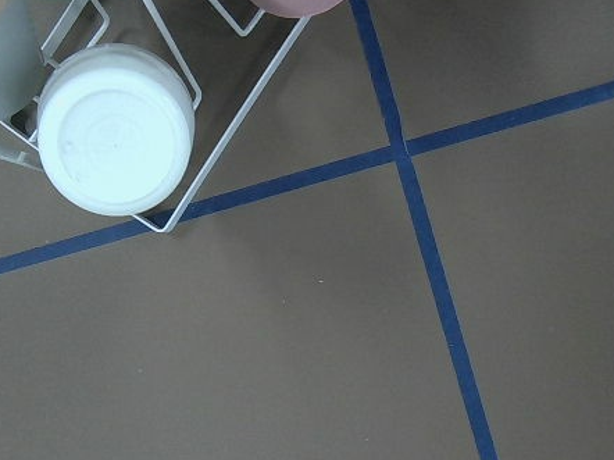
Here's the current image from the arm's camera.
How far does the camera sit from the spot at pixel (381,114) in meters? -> 0.401 meters
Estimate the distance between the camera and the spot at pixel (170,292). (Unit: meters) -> 0.404 meters
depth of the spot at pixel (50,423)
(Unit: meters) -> 0.406 meters
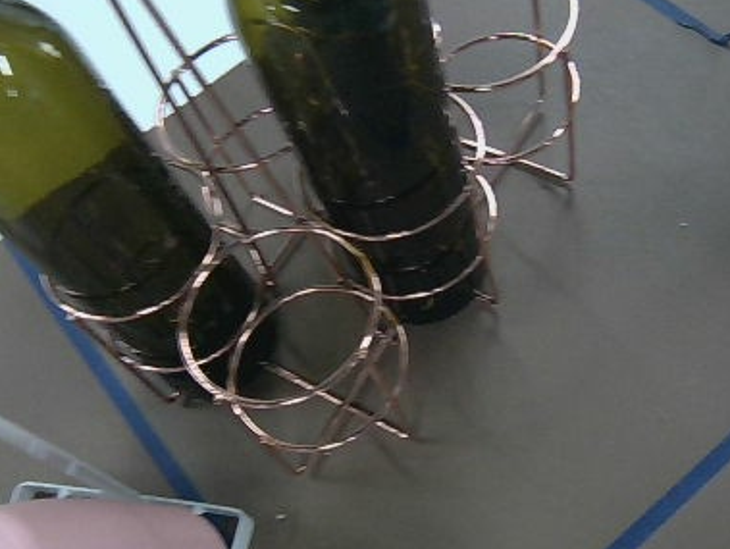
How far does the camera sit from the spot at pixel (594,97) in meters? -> 0.540 meters
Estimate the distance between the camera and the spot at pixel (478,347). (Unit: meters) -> 0.479 meters
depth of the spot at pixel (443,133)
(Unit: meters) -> 0.392 meters
